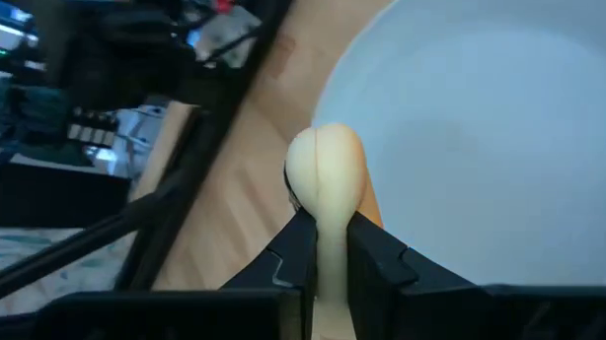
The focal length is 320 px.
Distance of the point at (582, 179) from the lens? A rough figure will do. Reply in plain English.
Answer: 133 mm.
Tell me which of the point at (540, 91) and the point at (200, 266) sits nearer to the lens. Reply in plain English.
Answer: Pretty sure it's the point at (540, 91).
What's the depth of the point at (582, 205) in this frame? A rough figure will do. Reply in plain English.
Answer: The point at (582, 205) sits about 131 mm away.
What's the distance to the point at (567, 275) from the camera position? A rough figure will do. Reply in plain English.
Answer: Somewhere near 131 mm.
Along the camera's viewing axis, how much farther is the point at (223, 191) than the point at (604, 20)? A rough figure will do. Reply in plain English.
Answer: The gap is 215 mm.
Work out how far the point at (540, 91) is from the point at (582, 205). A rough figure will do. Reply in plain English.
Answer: My estimate is 54 mm.
